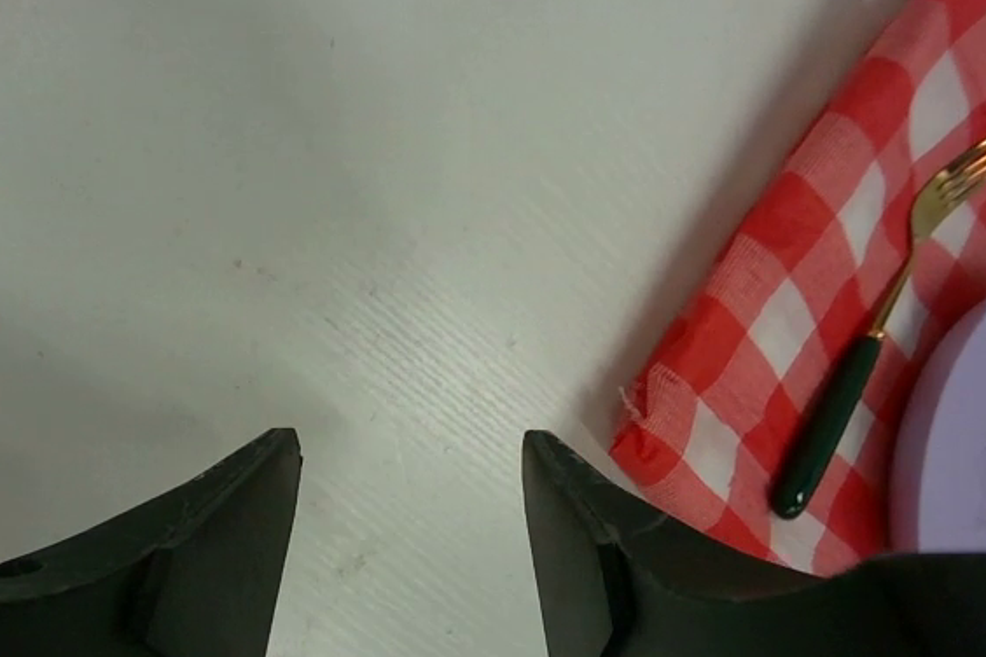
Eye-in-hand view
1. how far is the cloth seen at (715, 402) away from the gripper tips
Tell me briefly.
That's about 13.2 cm.
